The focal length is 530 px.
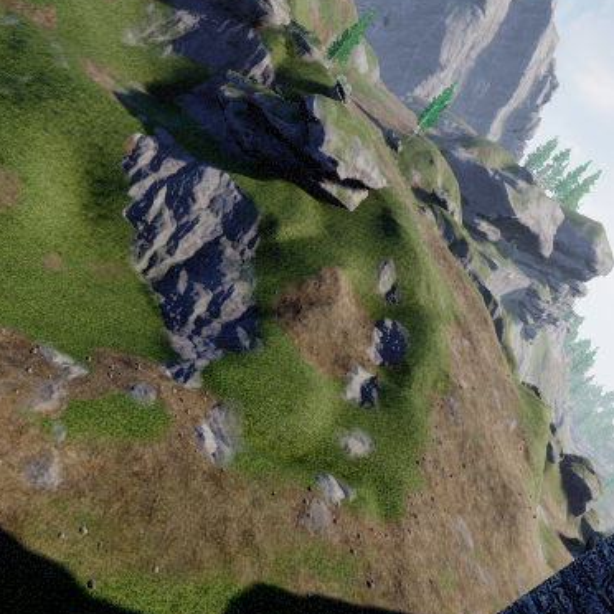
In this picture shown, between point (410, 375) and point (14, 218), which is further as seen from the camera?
point (410, 375)

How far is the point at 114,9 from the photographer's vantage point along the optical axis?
53.7m

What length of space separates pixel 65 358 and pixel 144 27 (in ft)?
147

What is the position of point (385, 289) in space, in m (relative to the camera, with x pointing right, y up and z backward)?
(6.84, 1.57, -46.00)

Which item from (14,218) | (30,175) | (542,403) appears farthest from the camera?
(542,403)

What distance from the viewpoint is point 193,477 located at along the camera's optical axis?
22.5 m

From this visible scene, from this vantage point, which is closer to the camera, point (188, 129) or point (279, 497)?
point (279, 497)

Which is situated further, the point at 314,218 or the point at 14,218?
the point at 314,218

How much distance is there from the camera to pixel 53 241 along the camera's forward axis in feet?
112

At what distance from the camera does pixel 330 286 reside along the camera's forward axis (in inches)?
1636

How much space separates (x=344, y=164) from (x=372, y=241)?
731cm

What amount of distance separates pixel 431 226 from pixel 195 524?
48.0 meters

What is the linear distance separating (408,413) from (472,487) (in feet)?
20.4

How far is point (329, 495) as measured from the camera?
26332 millimetres

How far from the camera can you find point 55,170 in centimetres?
3810

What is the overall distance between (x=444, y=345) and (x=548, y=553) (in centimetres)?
1775

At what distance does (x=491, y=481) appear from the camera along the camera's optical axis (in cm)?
3642

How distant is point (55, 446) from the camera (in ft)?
64.2

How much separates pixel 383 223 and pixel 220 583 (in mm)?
36801

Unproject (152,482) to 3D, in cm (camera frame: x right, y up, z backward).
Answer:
(-610, -693, -2110)

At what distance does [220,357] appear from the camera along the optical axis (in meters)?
31.2

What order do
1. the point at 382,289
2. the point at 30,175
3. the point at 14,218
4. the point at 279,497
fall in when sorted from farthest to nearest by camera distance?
the point at 382,289, the point at 30,175, the point at 14,218, the point at 279,497

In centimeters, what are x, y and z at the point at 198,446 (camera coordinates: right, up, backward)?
(-489, -628, -2408)
